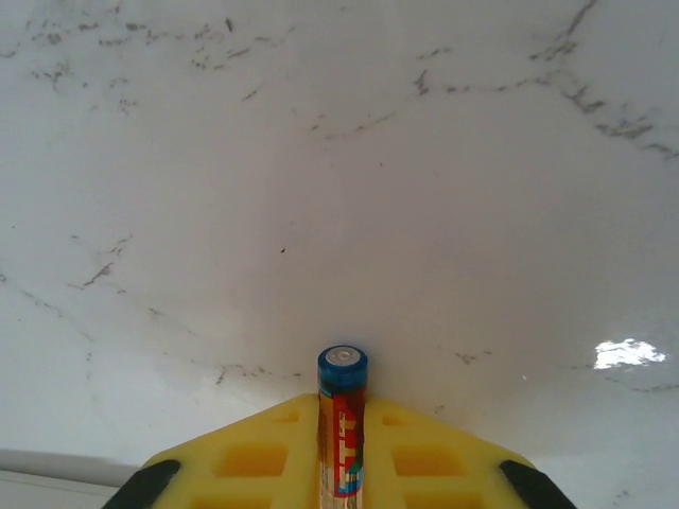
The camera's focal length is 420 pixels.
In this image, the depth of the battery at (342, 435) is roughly 8.6 centimetres.
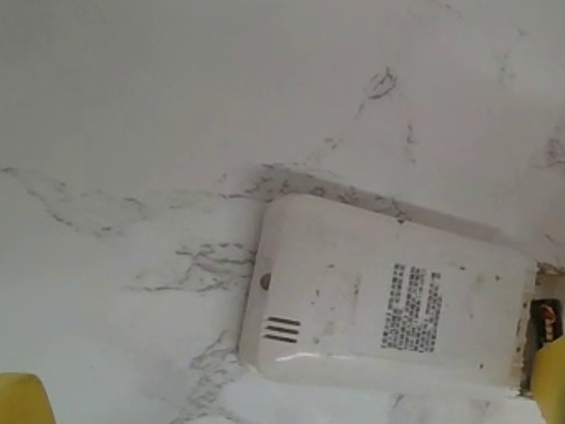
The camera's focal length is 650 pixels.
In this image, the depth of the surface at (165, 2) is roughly 18.5 centimetres.
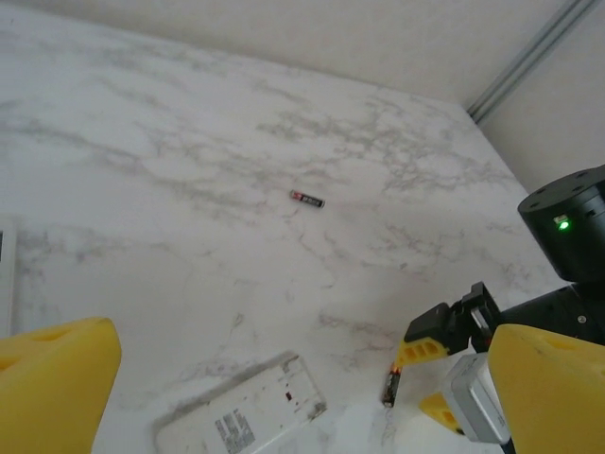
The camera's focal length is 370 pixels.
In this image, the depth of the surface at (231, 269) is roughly 35.5 centimetres.
